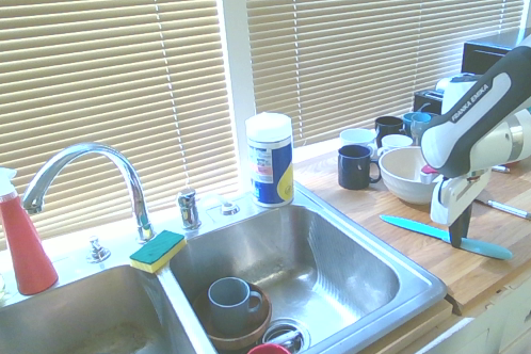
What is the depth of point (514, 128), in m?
0.64
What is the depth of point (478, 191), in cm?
84.2
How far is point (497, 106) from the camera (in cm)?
53.8
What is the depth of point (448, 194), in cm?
74.2
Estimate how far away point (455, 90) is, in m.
0.72
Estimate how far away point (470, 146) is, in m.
0.60
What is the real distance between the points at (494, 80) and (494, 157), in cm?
15.2
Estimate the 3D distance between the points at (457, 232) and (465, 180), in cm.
11.9
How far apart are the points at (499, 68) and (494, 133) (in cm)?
13.9
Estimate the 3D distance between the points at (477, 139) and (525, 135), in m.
0.11
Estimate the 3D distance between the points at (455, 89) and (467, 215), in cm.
27.9
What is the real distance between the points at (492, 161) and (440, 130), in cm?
9.4
